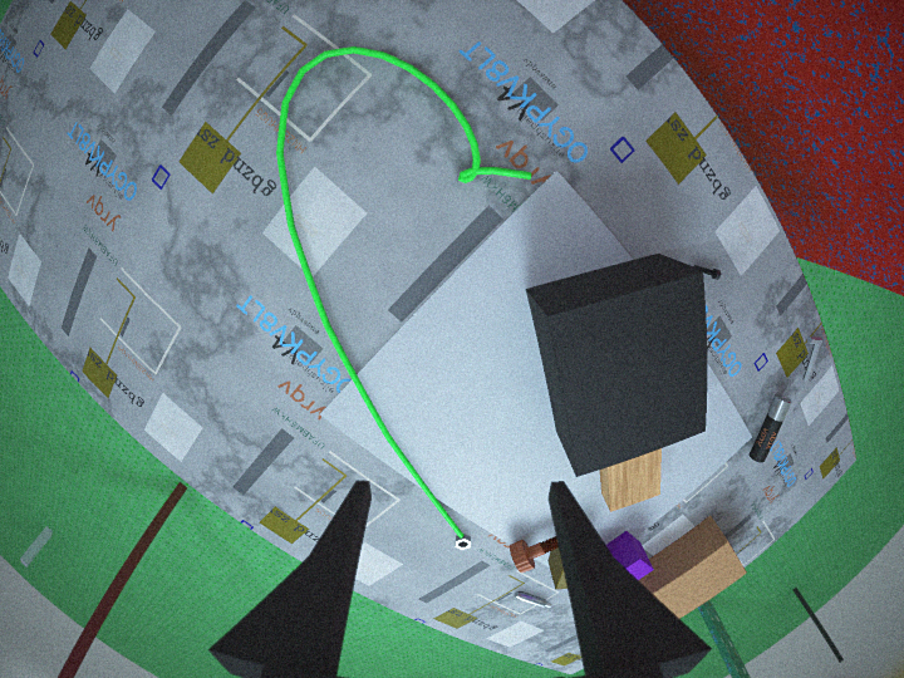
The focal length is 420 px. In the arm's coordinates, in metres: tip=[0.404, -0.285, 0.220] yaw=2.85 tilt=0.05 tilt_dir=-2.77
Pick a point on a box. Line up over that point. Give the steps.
Box: at (623, 358)
Where the gripper would land: (449, 345)
Error right in the picture ≈ 0.094 m
Error up in the picture ≈ 0.014 m, ignoring height (the point only appears below the landing spot because of the viewpoint)
Picture right, in the arm's axes = (cos(yaw), sin(yaw)) = (cos(2.85), sin(2.85)) = (-0.958, 0.287)
Picture up, in the arm's axes = (-sin(yaw), cos(yaw)) = (-0.287, -0.958)
Move = error right · picture right + error up · picture up = 0.094 · (-0.958, 0.287) + 0.014 · (-0.287, -0.958) = (-0.094, 0.014) m
Goal = tip + move = (0.404, -0.285) + (-0.094, 0.014) = (0.310, -0.271) m
Length of the move = √((-0.094)² + 0.014²) = 0.095 m
Lined up to begin with (within 0.02 m)? 0.095 ≥ 0.02, so no
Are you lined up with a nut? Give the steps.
Nut: at (462, 544)
Where the gripper would land: (449, 345)
Error right in the picture ≈ 0.013 m
Error up in the picture ≈ -0.188 m
Picture right, in the arm's axes = (cos(yaw), sin(yaw)) = (cos(2.85), sin(2.85)) = (-0.958, 0.287)
Picture up, in the arm's axes = (-sin(yaw), cos(yaw)) = (-0.287, -0.958)
Move = error right · picture right + error up · picture up = 0.013 · (-0.958, 0.287) + (-0.188) · (-0.287, -0.958) = (0.042, 0.184) m
Goal = tip + move = (0.404, -0.285) + (0.042, 0.184) = (0.446, -0.101) m
Length of the move = √(0.042² + 0.184²) = 0.189 m
Lined up (within 0.02 m)? 0.189 ≥ 0.02, so no
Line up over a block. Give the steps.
Block: at (632, 481)
Where the gripper would land: (449, 345)
Error right in the picture ≈ 0.141 m
Error up in the picture ≈ -0.105 m
Picture right, in the arm's axes = (cos(yaw), sin(yaw)) = (cos(2.85), sin(2.85)) = (-0.958, 0.287)
Picture up, in the arm's axes = (-sin(yaw), cos(yaw)) = (-0.287, -0.958)
Move = error right · picture right + error up · picture up = 0.141 · (-0.958, 0.287) + (-0.105) · (-0.287, -0.958) = (-0.105, 0.141) m
Goal = tip + move = (0.404, -0.285) + (-0.105, 0.141) = (0.299, -0.144) m
Length of the move = √((-0.105)² + 0.141²) = 0.176 m
Lined up to begin with (within 0.02 m)? 0.176 ≥ 0.02, so no
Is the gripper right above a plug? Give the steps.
Plug: at (531, 599)
Where the gripper would land: (449, 345)
Error right in the picture ≈ 0.085 m
Error up in the picture ≈ -0.280 m
Picture right, in the arm's axes = (cos(yaw), sin(yaw)) = (cos(2.85), sin(2.85)) = (-0.958, 0.287)
Picture up, in the arm's axes = (-sin(yaw), cos(yaw)) = (-0.287, -0.958)
Move = error right · picture right + error up · picture up = 0.085 · (-0.958, 0.287) + (-0.280) · (-0.287, -0.958) = (-0.001, 0.293) m
Goal = tip + move = (0.404, -0.285) + (-0.001, 0.293) = (0.403, 0.008) m
Length of the move = √((-0.001)² + 0.293²) = 0.293 m
Lined up (within 0.02 m)? 0.293 ≥ 0.02, so no
